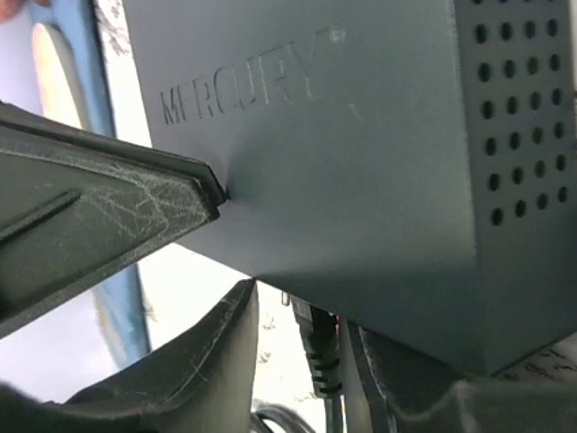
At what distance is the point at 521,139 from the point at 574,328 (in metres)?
0.03

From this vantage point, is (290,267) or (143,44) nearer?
(290,267)

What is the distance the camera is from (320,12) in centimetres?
9.1

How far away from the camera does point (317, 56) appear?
95mm

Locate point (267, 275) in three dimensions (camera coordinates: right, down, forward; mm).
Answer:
(-5, 15, 137)

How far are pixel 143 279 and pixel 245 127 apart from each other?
306 millimetres

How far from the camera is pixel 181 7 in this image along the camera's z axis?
0.15 m

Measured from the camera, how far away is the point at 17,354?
2.314ft

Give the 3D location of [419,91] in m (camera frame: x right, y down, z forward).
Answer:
(0.019, -0.018, 0.074)

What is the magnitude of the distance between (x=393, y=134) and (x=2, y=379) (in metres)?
0.77

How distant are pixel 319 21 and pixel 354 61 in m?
0.01

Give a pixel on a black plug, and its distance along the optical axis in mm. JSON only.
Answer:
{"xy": [324, 347], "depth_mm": 143}

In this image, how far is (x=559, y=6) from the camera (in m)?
0.07

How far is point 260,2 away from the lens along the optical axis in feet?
0.35

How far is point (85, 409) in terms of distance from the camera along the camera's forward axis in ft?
0.22

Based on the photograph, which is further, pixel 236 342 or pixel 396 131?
pixel 236 342

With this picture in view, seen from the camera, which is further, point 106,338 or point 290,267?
point 106,338

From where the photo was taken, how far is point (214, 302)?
26.8 cm
